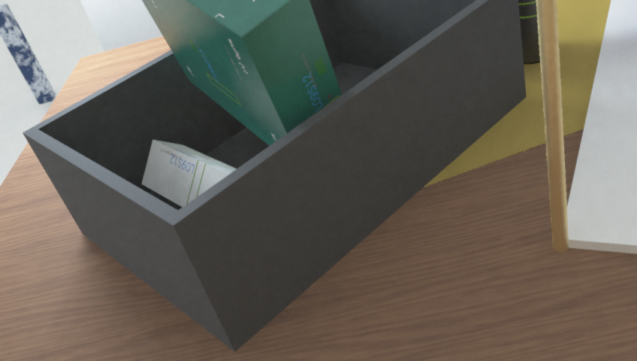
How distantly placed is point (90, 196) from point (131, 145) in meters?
0.128

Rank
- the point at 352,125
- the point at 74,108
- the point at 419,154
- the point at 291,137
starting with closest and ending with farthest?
the point at 291,137, the point at 352,125, the point at 419,154, the point at 74,108

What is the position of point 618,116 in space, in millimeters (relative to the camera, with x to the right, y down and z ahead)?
(261, -55, 570)

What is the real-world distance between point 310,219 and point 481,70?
22.0 cm

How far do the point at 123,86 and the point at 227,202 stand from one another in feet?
0.840

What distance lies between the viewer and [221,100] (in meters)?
0.596

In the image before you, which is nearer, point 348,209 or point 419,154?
point 348,209

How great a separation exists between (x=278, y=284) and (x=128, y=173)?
25.0 centimetres

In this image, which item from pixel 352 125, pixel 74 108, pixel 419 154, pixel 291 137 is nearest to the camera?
pixel 291 137

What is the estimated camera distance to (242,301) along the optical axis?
46.2 cm

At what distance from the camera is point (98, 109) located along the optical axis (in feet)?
2.020

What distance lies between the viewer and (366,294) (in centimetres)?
48.5

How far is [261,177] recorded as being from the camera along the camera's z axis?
0.443m

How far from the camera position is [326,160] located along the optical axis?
48.1 centimetres

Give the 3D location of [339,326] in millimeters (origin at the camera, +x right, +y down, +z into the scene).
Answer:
(15, 104, 466)

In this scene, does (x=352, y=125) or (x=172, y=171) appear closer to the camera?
(x=352, y=125)

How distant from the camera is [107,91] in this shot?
2.024 ft

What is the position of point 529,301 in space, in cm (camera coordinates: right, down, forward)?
(14.2, 8.2, 44.1)

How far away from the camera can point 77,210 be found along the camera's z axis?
0.600 m

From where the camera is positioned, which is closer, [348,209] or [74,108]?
[348,209]

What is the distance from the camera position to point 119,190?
0.457 m

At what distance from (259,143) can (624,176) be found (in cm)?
36.0

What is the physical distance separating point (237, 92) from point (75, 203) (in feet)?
0.623
